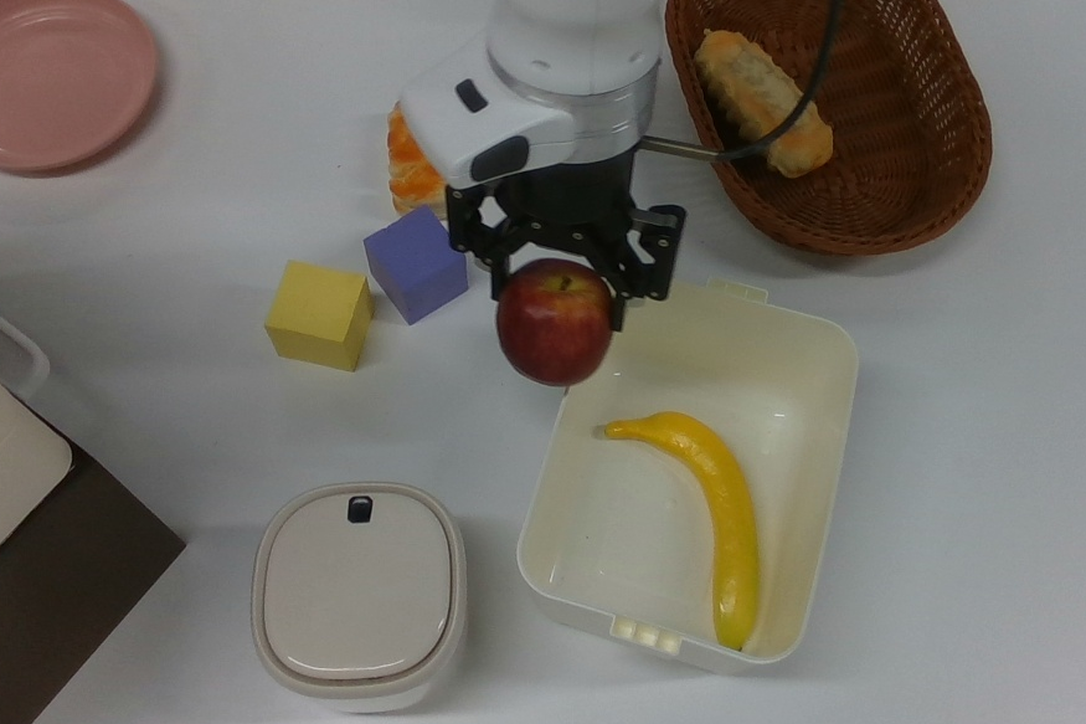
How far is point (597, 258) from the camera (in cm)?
65.4
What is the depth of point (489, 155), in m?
0.532
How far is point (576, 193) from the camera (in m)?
0.587
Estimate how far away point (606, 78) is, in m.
0.518
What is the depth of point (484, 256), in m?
0.690
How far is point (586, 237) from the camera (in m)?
0.639
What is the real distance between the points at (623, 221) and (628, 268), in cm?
5.8
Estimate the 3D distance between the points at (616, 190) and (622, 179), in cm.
0.7
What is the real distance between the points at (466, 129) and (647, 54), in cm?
9.4
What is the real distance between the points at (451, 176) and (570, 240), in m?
0.126
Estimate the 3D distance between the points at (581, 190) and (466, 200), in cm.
9.4
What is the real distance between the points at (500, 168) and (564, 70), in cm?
6.0
